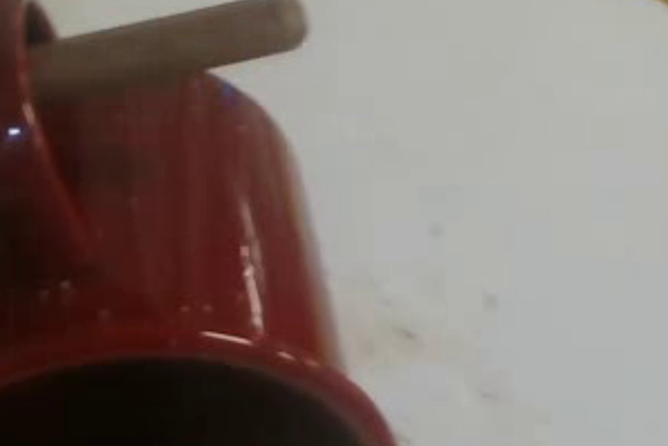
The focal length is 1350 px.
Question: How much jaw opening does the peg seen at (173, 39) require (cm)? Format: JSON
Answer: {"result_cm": 1.0}

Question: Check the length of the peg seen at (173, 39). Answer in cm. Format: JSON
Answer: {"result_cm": 4.6}

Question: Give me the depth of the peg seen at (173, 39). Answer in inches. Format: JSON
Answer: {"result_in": 8.7}

